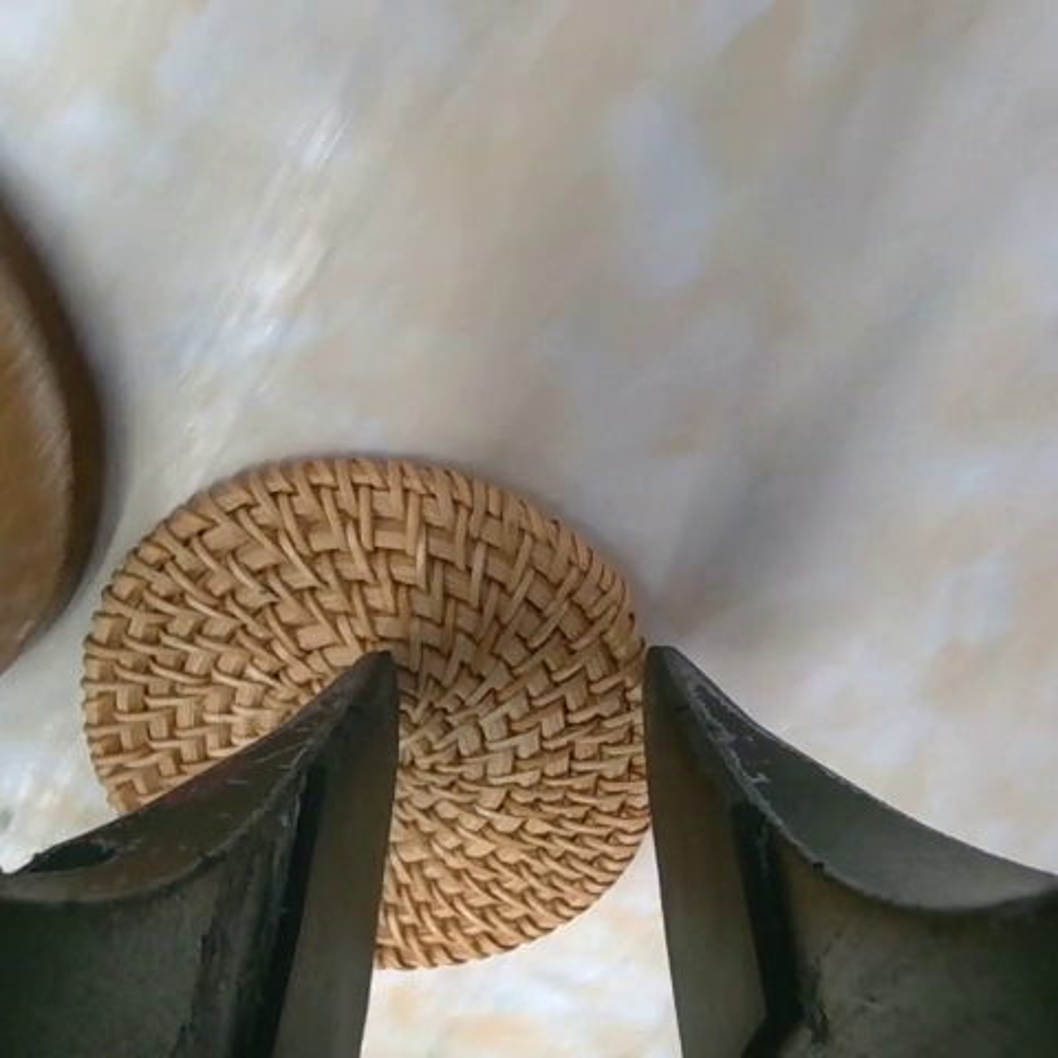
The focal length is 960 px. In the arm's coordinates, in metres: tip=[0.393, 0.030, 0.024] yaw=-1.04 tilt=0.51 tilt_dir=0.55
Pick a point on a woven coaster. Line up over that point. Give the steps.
Woven coaster: at (329, 560)
Where the gripper would land: (522, 659)
Error right in the image: about -0.030 m
Error up in the image: about 0.016 m
Image right, in the arm's axes = (cos(yaw), sin(yaw)) = (cos(-1.04), sin(-1.04)) = (0.506, -0.862)
Image up, in the arm's axes = (-sin(yaw), cos(yaw)) = (0.862, 0.506)
Move = error right * image right + error up * image up = -0.030 * (0.506, -0.862) + 0.016 * (0.862, 0.506) = (-0.001, 0.034) m
Target = tip + move = (0.393, 0.030) + (-0.001, 0.034) = (0.392, 0.064) m
Distance to move = sqrt((-0.001)^2 + 0.034^2) = 0.034 m
Lined up before the move (within 0.02 m)? 0.034 >= 0.02, so no
